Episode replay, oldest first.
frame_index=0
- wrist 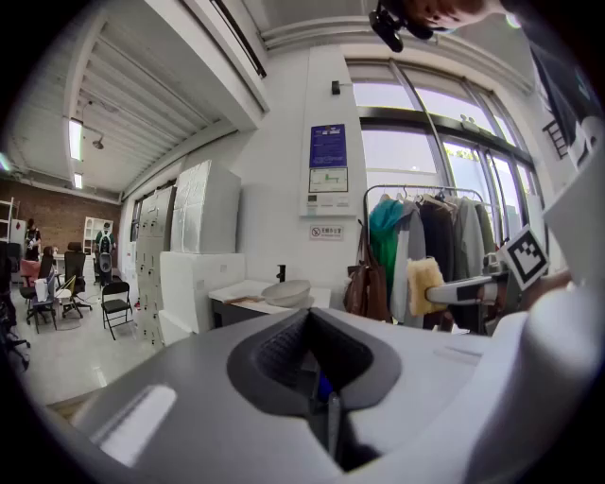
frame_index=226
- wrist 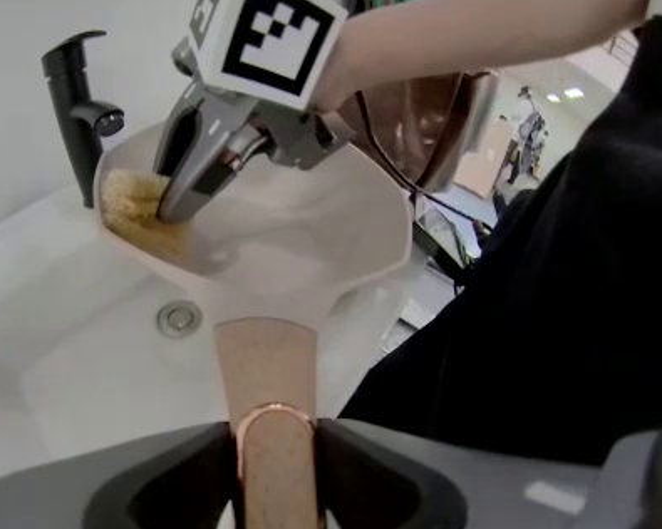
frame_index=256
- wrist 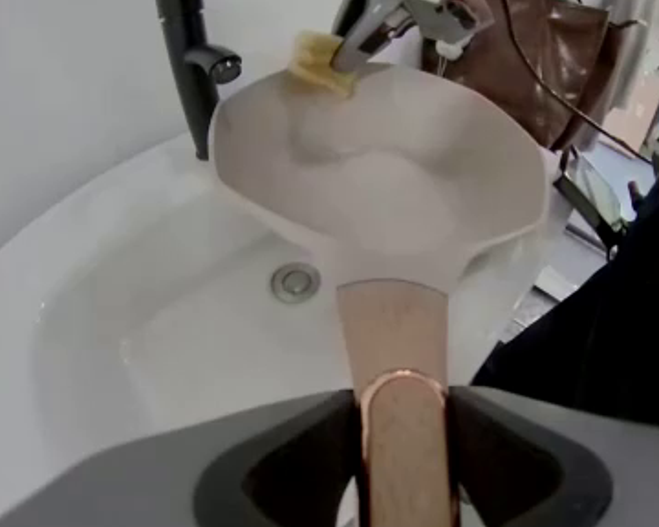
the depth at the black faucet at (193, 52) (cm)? 20.5cm
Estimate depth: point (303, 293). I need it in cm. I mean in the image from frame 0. 75.0cm
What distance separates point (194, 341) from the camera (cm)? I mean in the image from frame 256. 27.3cm
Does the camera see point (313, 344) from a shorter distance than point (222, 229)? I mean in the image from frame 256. Yes
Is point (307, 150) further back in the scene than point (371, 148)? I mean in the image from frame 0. No
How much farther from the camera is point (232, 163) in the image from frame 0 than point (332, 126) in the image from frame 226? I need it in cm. 114.7cm
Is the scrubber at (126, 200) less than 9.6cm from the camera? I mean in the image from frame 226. No
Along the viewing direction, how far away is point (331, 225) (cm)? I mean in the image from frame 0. 106.1cm
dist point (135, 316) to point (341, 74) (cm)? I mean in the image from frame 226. 31.3cm
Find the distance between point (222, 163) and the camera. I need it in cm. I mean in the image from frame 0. 139.9cm
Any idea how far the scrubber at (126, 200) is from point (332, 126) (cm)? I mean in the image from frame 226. 17.7cm
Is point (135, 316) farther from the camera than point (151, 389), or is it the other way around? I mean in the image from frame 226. Point (135, 316)
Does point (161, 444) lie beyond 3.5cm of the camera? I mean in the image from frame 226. Yes
